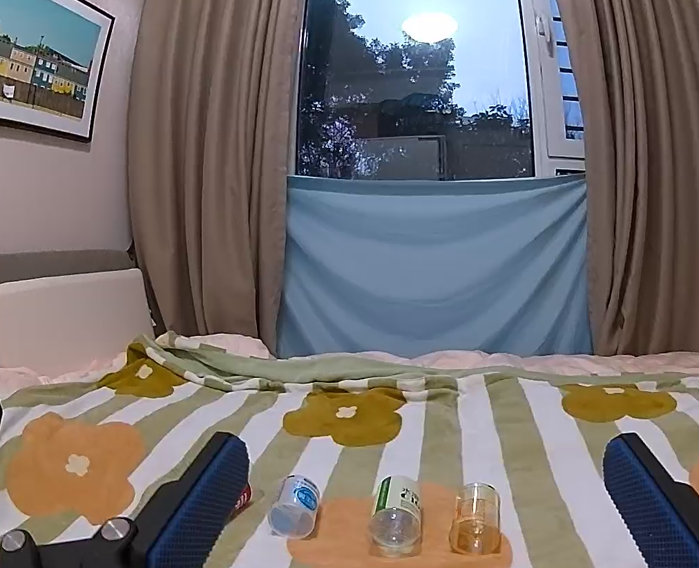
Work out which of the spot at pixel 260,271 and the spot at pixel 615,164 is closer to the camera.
spot at pixel 615,164
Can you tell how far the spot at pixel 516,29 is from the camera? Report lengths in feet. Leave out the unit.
4.3
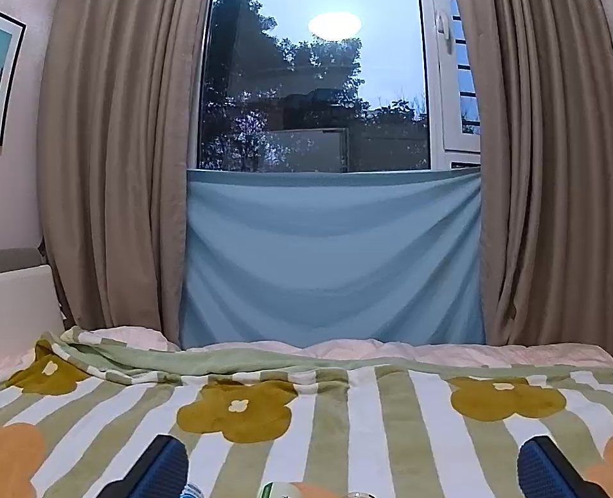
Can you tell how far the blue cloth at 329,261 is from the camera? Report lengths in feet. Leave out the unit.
4.4
